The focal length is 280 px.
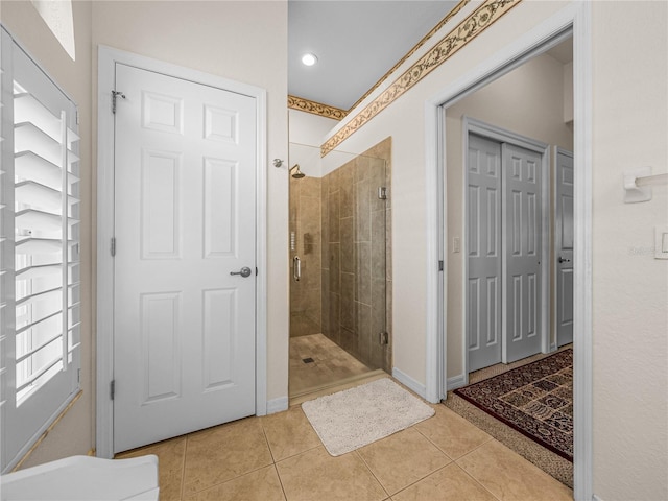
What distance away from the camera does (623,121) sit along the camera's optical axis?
41.5 inches

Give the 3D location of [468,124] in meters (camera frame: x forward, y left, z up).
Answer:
(2.17, -1.04, 0.98)

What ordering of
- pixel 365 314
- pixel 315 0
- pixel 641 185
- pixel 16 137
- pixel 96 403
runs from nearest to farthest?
pixel 16 137, pixel 641 185, pixel 96 403, pixel 315 0, pixel 365 314

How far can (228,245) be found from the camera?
167 cm

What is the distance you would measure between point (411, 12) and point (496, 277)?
2.17 metres

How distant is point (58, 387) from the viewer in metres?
1.05

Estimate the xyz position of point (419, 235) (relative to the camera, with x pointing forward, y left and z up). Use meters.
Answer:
(2.05, -0.62, 0.11)

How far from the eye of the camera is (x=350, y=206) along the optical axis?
2578 millimetres

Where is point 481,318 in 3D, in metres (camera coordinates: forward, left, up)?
(2.40, -1.27, -0.59)

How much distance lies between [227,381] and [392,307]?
1354 millimetres

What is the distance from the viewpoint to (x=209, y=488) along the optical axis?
4.10 feet

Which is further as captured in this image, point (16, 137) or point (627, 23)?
point (627, 23)

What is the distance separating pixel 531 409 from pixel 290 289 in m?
1.80

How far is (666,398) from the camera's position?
37.9 inches

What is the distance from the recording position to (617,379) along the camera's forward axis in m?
1.08

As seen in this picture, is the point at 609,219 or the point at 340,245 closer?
the point at 609,219

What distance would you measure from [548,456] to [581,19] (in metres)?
2.04

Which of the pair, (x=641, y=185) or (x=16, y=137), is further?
(x=641, y=185)

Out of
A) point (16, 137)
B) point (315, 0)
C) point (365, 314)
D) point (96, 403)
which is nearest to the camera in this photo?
point (16, 137)

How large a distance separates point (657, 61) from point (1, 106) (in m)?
2.02

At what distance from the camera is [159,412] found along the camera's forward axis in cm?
153

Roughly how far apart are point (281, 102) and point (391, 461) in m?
2.17

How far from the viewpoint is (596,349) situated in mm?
1139
